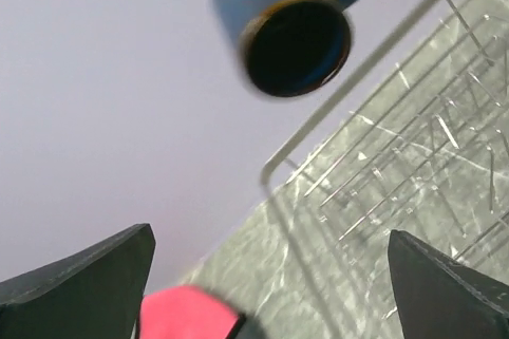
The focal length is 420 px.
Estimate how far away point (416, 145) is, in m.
0.485
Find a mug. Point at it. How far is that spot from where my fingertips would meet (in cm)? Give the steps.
Where the fingertips would meet: at (270, 236), depth ≈ 14.9 cm
Mug: at (280, 13), depth ≈ 19.6 cm
Forward = object depth - fingertip depth = 19.6 - 14.9 = 4.7 cm
Right of the fingertips ≈ 0.3 cm
Down from the fingertips ≈ -10.1 cm
Straight-line distance = √(forward² + right² + down²) = √(4.7² + 0.3² + (-10.1)²) = 11.1 cm
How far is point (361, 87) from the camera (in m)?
0.603
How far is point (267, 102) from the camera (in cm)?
56.4
